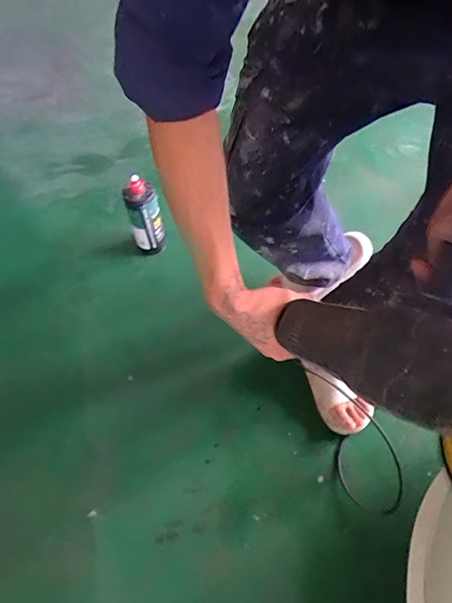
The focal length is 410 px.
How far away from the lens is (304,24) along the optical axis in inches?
16.28

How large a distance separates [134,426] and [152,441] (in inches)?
2.20

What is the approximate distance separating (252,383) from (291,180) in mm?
546

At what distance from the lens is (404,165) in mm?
1325

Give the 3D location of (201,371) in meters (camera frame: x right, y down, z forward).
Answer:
(-0.060, 0.169, 0.992)

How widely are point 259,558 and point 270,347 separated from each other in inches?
21.04

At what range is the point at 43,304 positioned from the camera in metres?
1.016

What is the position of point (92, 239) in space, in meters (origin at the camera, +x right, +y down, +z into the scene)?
(-0.379, -0.177, 1.158)

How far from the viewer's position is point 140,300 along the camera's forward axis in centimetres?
106.8

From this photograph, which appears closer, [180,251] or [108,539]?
[108,539]

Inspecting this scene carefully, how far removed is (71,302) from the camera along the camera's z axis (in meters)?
1.037

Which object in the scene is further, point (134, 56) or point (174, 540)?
point (174, 540)

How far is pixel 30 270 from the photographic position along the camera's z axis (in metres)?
1.057

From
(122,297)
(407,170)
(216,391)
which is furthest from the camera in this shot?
(407,170)

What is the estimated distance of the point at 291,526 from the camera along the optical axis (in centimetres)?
80.9

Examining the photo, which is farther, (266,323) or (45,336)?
(45,336)

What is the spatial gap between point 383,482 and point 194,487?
38.3 centimetres

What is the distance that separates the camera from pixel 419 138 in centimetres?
131.6

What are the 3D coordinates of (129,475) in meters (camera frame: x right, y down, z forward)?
(-0.205, 0.368, 0.862)

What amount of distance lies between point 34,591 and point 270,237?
75.8cm

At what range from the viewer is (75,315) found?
102.1 centimetres

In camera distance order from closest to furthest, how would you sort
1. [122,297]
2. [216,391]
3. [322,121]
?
[322,121] < [216,391] < [122,297]

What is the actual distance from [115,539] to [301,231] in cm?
67.7
